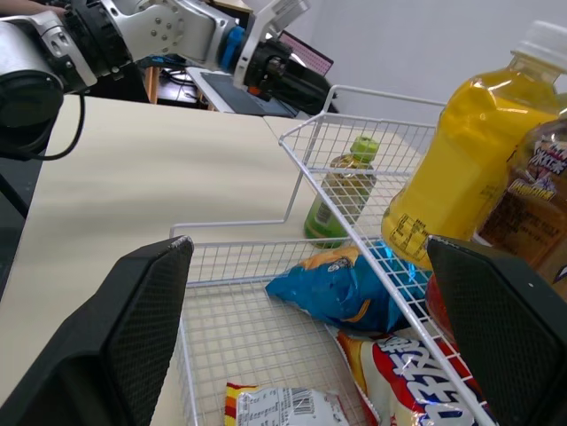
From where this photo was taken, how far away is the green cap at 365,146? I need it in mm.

around 384 millimeters

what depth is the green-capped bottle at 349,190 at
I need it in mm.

around 398 millimeters

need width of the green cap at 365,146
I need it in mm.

around 29 millimeters

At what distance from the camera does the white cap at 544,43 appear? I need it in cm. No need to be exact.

around 17 centimeters

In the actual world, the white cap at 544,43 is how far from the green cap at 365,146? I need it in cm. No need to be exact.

around 22 centimeters

